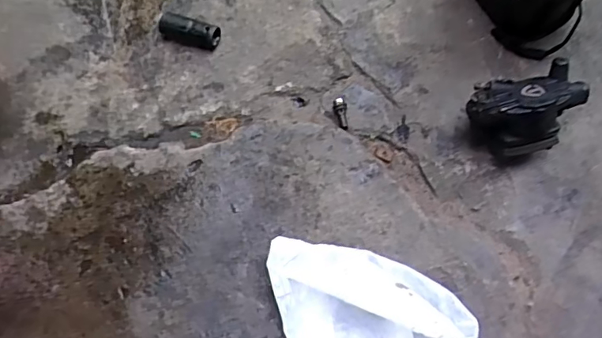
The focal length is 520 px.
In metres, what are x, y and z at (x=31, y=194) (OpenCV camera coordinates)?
(-0.255, 0.024, 0.496)

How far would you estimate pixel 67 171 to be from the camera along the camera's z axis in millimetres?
504

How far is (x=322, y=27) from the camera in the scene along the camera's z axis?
53.7 centimetres

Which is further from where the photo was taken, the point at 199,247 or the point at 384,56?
the point at 384,56

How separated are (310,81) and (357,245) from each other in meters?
0.17

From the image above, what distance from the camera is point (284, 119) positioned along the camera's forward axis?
1.676 ft

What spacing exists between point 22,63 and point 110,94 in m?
0.10

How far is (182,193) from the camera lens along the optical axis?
19.35 inches

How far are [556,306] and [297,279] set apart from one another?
0.23 meters

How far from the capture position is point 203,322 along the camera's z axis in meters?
0.46

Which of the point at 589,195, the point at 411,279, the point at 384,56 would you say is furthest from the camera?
the point at 384,56

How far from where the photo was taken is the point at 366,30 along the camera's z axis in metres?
0.54

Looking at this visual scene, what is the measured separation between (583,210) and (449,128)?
0.458 feet

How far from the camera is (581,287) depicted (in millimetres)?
454

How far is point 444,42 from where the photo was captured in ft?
1.73

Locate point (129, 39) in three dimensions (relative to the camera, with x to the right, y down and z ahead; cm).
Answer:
(-17.9, -13.5, 54.8)

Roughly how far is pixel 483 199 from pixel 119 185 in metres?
0.34

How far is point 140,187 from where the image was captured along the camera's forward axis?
1.618 feet

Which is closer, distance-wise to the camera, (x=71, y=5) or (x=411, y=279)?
(x=411, y=279)

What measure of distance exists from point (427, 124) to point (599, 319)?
22.4 cm

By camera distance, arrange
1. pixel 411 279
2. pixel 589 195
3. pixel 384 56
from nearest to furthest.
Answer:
1. pixel 411 279
2. pixel 589 195
3. pixel 384 56

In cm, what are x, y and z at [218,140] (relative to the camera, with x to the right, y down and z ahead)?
(-8.1, -2.8, 51.4)

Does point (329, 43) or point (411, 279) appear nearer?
point (411, 279)
